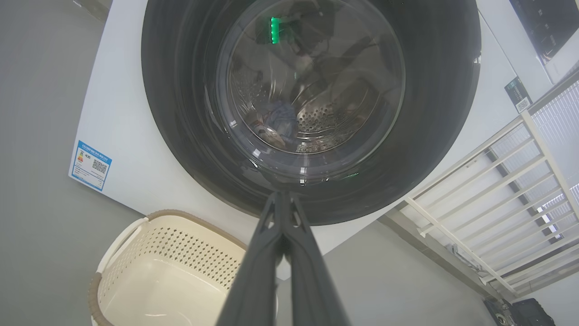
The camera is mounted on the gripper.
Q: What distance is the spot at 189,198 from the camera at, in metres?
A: 0.470 metres
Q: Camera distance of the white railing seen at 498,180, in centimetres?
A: 144.4 centimetres
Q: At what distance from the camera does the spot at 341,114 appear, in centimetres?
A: 39.0 centimetres
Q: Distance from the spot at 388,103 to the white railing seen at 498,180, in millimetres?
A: 1670 millimetres
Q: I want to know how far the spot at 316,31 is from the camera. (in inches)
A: 12.4 inches
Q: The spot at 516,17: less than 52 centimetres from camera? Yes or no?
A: yes
